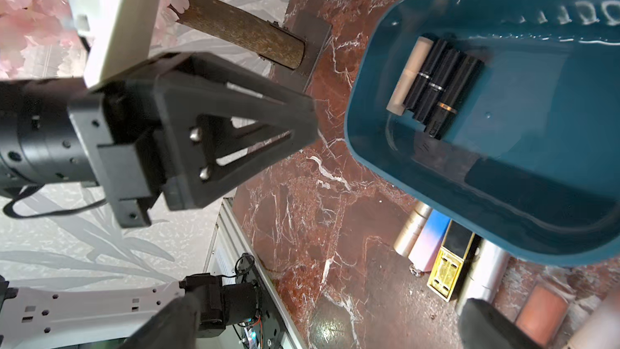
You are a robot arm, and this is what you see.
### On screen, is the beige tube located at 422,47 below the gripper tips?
No.

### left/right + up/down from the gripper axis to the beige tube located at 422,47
Go 10.4 centimetres to the right and 4.5 centimetres up.

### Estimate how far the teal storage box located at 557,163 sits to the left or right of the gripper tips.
From here, 17.7 centimetres to the right.

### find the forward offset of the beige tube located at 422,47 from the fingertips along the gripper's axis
26.0 centimetres in the pointing direction.

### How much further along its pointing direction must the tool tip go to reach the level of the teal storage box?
Looks like 12.7 centimetres.

